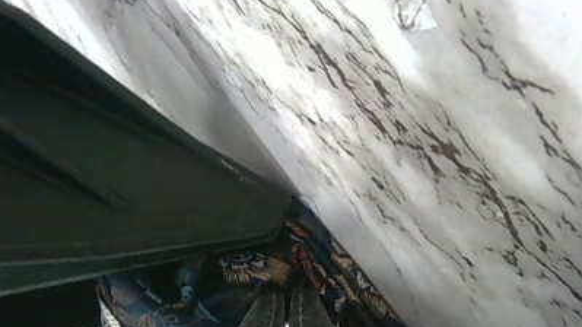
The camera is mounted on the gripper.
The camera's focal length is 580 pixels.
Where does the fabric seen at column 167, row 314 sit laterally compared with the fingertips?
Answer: Left: 0.030 meters.
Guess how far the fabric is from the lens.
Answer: 0.134 meters.
